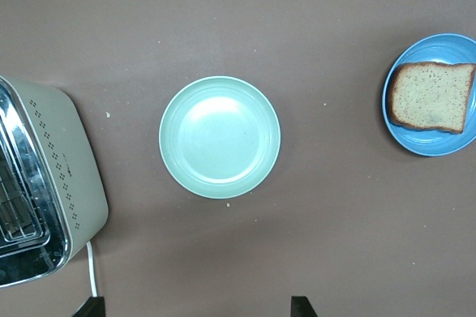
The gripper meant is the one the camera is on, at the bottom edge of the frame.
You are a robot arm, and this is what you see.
Prompt: Camera view: the mint plate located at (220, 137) left or right of the gripper?
A. left
B. right
Response: B.

Prompt: Quick check: fingertips to the mint plate, along the approach axis, how far?
A. 378 mm
B. 200 mm
Response: A.

Prompt: Teleop question: on the wrist feed, do I drive up or down to aim at the mint plate?
A. down
B. up
Response: B.

